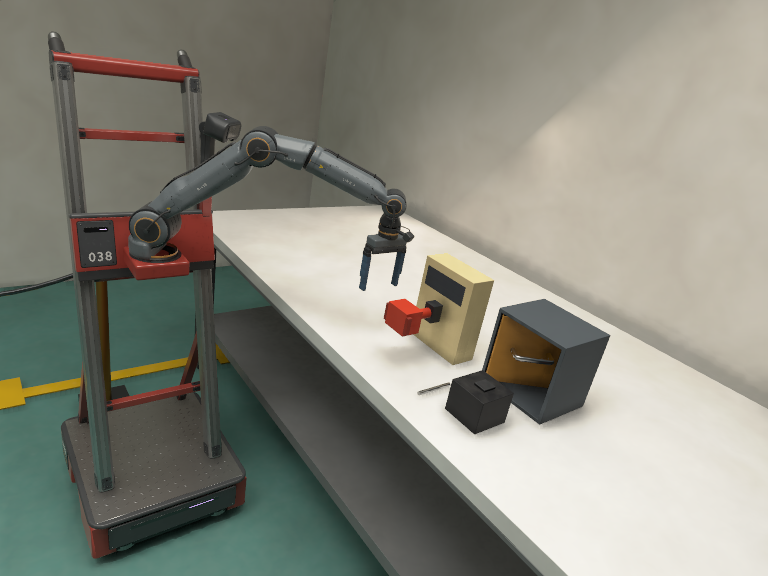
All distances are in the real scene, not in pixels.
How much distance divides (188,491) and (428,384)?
0.98 meters

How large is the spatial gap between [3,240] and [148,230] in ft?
7.31

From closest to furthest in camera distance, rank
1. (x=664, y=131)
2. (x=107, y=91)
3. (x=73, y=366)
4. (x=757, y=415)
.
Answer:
1. (x=757, y=415)
2. (x=664, y=131)
3. (x=73, y=366)
4. (x=107, y=91)

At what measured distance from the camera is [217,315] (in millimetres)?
2874

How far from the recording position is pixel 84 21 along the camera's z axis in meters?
3.01

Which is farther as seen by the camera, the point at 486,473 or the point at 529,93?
the point at 529,93

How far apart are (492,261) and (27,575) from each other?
220.6cm

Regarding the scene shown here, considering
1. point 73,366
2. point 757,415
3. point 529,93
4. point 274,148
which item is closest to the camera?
point 274,148

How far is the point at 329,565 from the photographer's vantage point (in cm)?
198.4

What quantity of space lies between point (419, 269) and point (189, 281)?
205.7 centimetres

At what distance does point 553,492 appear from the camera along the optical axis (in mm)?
1292

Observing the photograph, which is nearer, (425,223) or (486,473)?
(486,473)

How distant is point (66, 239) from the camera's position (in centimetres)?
343.0

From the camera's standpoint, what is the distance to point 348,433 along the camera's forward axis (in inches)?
86.62

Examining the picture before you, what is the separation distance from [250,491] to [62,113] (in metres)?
1.53

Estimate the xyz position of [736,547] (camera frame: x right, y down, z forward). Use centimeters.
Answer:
(79.3, 58.4, 123.2)

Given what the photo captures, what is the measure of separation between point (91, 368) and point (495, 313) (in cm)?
144.8

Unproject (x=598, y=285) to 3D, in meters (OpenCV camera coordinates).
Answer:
(0.937, -0.011, 2.393)

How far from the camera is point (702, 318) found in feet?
6.77

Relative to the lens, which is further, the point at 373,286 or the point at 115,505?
the point at 373,286

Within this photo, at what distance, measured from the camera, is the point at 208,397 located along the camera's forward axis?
203.3 cm

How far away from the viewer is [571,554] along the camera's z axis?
3.719 ft

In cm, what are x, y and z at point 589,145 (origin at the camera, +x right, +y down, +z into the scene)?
(88.1, -61.1, 235.0)
